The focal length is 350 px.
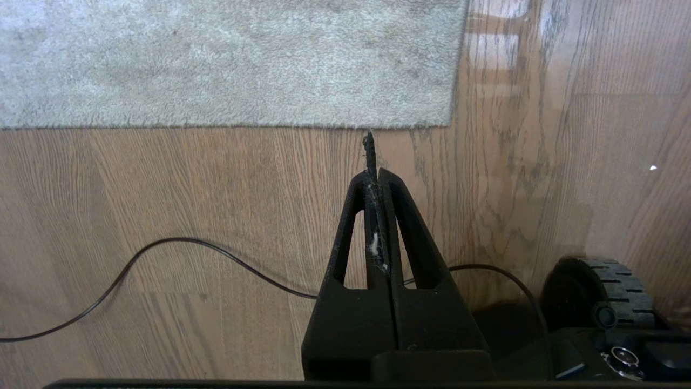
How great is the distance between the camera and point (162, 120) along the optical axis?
45.1cm

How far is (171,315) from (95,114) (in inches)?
13.47

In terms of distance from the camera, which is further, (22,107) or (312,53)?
(22,107)

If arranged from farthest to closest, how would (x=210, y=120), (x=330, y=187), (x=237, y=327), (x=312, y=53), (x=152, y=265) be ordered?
(x=237, y=327), (x=152, y=265), (x=330, y=187), (x=210, y=120), (x=312, y=53)

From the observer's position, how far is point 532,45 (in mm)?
413

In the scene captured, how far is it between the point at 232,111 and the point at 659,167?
22.40 inches

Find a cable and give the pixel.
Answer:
(160, 242)

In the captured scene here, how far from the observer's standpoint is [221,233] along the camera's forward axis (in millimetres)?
527

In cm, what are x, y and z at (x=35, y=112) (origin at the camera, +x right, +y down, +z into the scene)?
(-40.7, -11.4, 45.6)

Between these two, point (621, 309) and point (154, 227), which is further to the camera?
point (154, 227)

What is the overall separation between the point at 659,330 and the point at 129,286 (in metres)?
0.731

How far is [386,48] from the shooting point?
1.310 ft

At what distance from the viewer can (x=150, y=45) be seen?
41.4cm

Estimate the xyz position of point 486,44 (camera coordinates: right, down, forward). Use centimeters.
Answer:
(16.5, -18.3, 41.4)

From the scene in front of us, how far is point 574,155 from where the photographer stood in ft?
1.528

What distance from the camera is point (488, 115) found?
0.448 meters

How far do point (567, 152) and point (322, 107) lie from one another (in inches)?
12.92

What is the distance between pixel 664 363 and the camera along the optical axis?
346mm
